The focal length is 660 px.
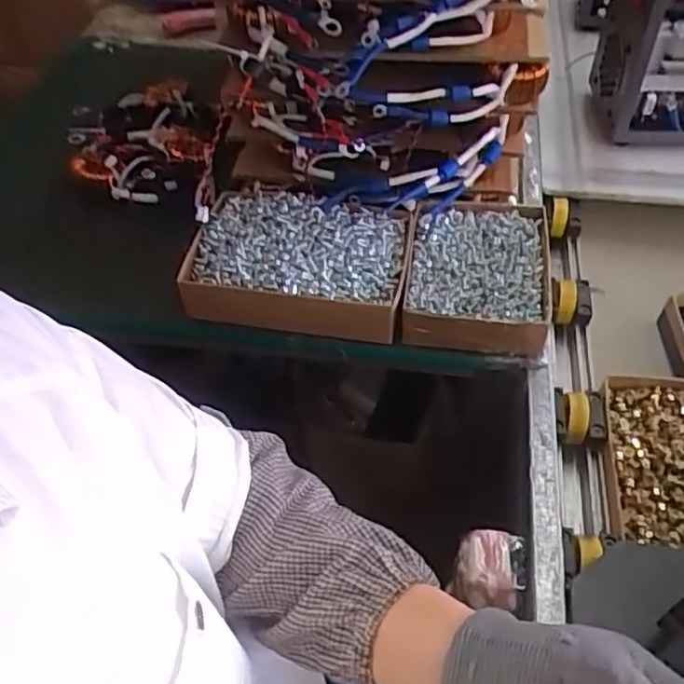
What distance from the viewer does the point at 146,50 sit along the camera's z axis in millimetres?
1013

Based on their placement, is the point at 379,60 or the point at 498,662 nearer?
the point at 498,662

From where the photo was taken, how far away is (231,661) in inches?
13.13

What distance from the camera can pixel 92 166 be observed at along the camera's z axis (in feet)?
2.50

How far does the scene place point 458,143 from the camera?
65.8 cm

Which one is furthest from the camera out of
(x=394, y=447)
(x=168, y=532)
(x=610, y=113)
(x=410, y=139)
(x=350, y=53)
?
(x=394, y=447)

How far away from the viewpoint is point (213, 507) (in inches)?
15.65

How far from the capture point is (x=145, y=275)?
82.4 cm

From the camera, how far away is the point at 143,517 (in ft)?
1.07

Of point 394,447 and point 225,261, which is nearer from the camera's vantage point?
point 225,261

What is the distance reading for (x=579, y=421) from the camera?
60.0 centimetres

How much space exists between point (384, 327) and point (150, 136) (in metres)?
0.38

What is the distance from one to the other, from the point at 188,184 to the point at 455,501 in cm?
55.3

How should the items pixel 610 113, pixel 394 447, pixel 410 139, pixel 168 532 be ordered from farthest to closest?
pixel 394 447 → pixel 610 113 → pixel 410 139 → pixel 168 532

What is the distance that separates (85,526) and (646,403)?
1.703 feet

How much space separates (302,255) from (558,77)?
54.6 centimetres

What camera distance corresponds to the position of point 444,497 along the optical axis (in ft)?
3.06

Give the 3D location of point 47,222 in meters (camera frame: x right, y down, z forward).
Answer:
(-0.359, -0.146, 0.810)

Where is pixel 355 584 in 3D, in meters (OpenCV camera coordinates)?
(0.007, 0.133, 0.364)

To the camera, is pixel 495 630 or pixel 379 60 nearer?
pixel 495 630

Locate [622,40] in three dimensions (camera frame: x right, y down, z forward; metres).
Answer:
(0.342, -0.369, 0.810)

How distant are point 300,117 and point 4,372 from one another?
45.9 cm

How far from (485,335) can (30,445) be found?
413mm
